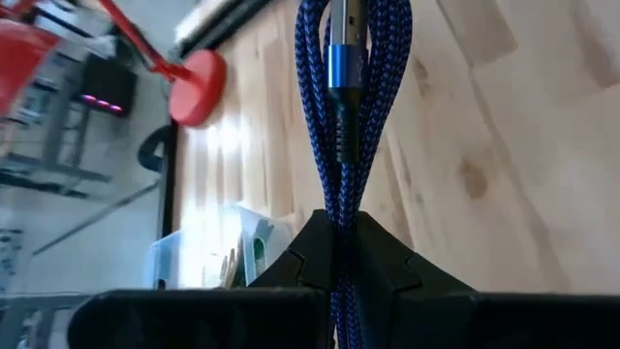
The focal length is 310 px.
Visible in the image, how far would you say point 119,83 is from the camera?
11.735ft

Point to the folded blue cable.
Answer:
[341,116]

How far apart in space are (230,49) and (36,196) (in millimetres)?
4446

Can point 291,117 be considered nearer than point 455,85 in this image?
No

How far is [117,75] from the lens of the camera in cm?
358.0

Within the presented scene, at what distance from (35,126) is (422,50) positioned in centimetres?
418.6

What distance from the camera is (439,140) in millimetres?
292

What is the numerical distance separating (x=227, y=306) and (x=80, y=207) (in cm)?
459.9

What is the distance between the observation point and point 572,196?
221 millimetres

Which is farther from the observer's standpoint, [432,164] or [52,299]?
[52,299]

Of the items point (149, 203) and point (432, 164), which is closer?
point (432, 164)

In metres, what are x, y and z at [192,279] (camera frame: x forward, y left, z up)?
(0.471, 0.181, -0.154)

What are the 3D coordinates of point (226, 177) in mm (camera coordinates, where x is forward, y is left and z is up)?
(488, 134, -1)

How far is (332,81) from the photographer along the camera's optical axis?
0.085m

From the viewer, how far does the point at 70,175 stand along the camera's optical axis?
11.139ft

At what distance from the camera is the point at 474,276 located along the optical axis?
0.246 meters

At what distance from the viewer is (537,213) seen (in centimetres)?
23.1

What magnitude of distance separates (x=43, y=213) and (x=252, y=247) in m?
4.723
